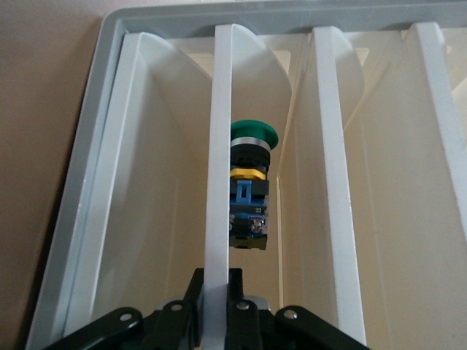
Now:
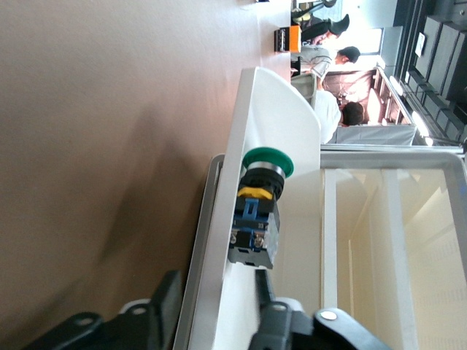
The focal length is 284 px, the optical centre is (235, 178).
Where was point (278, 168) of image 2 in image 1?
moved
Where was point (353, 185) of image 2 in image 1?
[352, 66]
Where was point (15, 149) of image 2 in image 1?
out of view
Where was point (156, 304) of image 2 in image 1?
on the gripper
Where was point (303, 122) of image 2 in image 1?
out of view
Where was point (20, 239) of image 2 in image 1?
out of view
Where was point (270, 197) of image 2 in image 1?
moved
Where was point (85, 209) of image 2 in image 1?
out of view
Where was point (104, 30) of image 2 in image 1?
out of view
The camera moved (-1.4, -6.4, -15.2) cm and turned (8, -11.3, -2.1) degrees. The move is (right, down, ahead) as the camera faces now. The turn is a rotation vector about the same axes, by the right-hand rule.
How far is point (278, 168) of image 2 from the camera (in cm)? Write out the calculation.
Match in image 1: it moved, so can't triangulate
Estimated depth ≈ 20.2 cm
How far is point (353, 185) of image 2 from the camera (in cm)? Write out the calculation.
Match in image 1: (352, 66)
Lens distortion: small
Corrected for the turn = (352, 66) rotated by (-8, 11.3, 2.1) degrees = (421, 106)
Disparity in y = 106 - 185 = -79 px
Pixels from centre = 106 - 178 = -72 px
Depth = (focal length × move down - pixels from centre × move ahead) / disparity = (284 × (-6.4) - (-72) × (-15.2)) / (-79) = (-1817.6 - 1094.4) / (-79) = -2912 / (-79) = 36.9 cm
